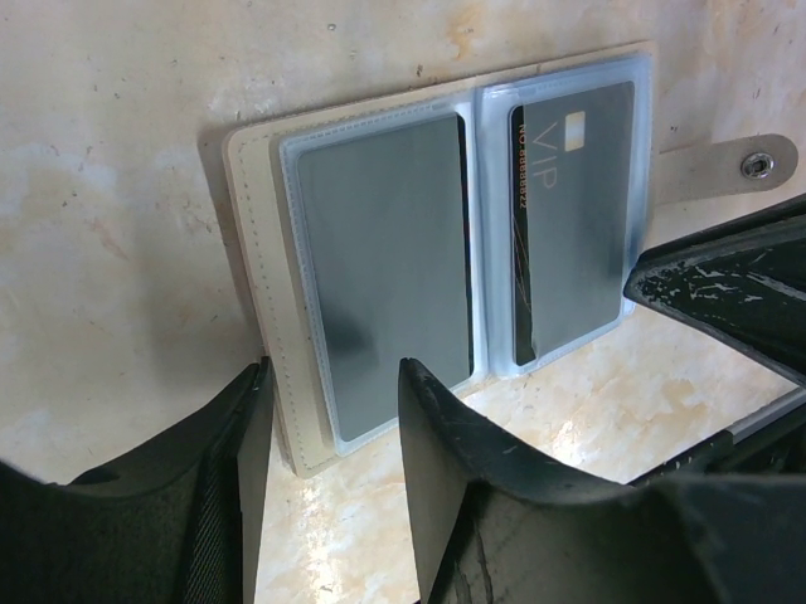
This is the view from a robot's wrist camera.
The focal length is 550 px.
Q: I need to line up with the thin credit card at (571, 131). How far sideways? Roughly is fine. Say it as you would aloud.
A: seven centimetres right
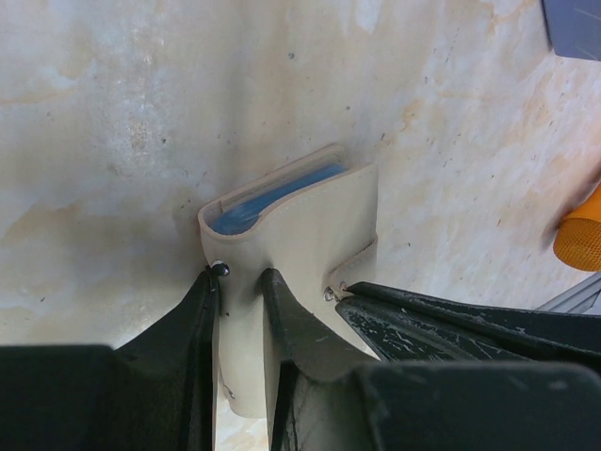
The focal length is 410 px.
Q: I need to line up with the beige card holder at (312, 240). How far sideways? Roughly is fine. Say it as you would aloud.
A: three centimetres right
